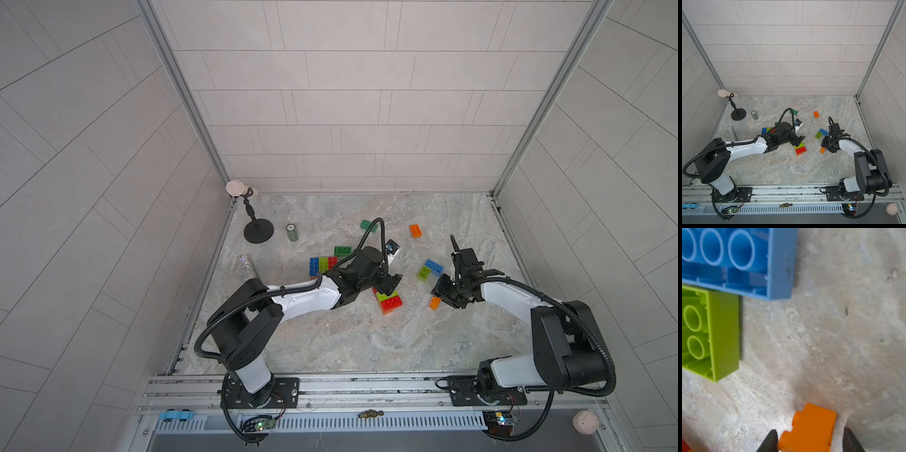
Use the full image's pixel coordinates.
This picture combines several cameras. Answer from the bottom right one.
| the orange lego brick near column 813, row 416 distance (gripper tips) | 1.4 cm |
